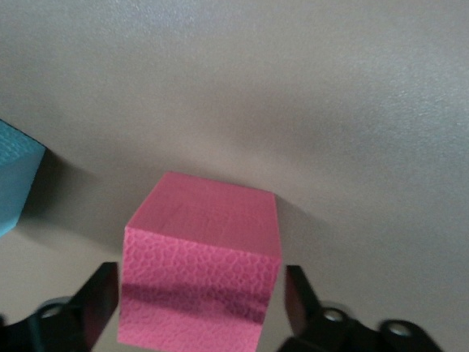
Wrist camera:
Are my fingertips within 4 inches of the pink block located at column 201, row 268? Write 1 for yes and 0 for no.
1

